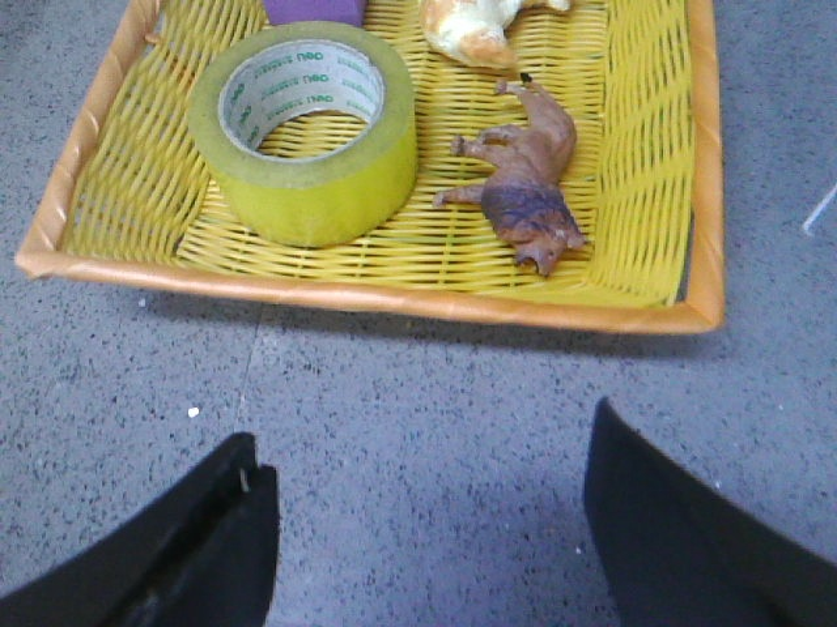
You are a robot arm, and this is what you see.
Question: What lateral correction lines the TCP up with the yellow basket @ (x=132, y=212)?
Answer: The horizontal offset in the image from the tool tip to the yellow basket is 13.9 centimeters to the left.

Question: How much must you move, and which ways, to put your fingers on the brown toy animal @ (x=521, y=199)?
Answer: Along the gripper's own axes, the brown toy animal @ (x=521, y=199) is offset from the fingertips by 4.6 centimeters to the right, 0.8 centimeters up and 20.3 centimeters forward.

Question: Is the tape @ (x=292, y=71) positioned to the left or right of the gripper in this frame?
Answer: To bring the tool in line with the tape @ (x=292, y=71), nudge it left.

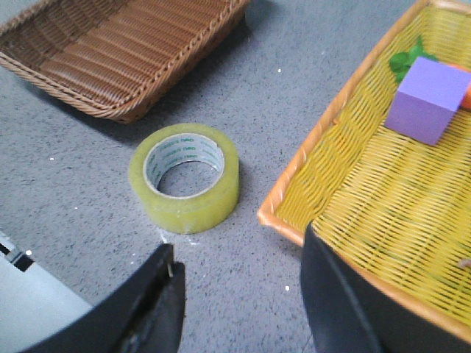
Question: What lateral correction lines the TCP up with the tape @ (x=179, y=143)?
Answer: The horizontal offset in the image from the tool tip to the tape is 6.4 centimeters to the left.

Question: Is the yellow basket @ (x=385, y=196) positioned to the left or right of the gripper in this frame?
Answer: To bring the tool in line with the yellow basket @ (x=385, y=196), nudge it right.

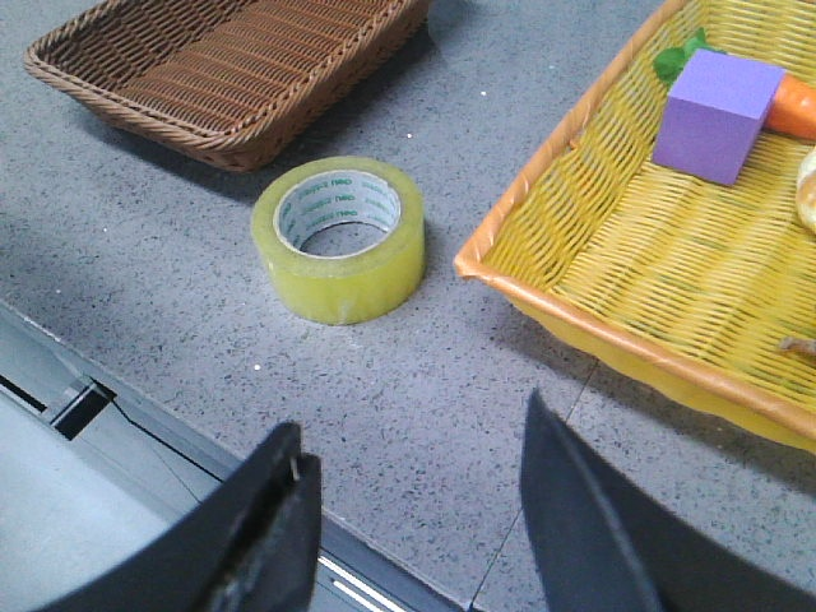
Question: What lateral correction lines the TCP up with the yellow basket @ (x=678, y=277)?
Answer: The horizontal offset in the image from the tool tip to the yellow basket @ (x=678, y=277) is 16.8 centimeters to the right.

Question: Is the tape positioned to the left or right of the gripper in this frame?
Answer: To bring the tool in line with the tape, nudge it left.

